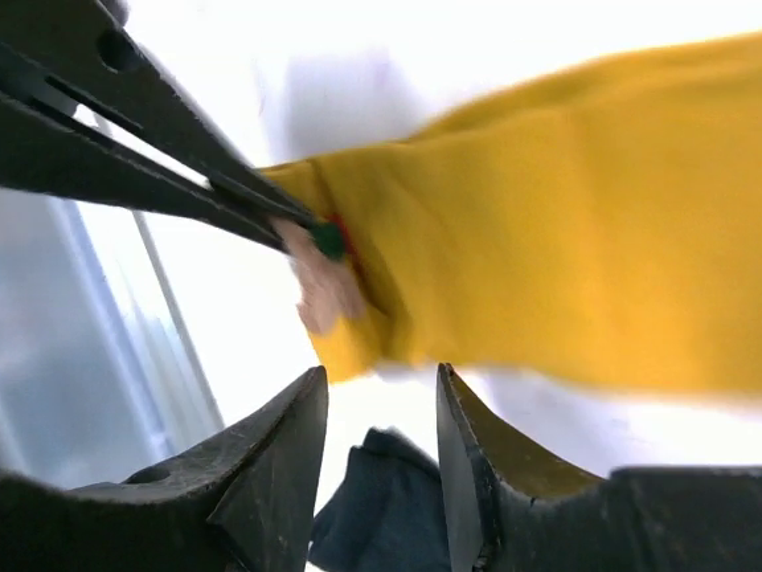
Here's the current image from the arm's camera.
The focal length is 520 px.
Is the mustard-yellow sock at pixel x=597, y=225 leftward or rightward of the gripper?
Right.
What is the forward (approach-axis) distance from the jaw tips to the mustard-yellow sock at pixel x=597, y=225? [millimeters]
27 mm.
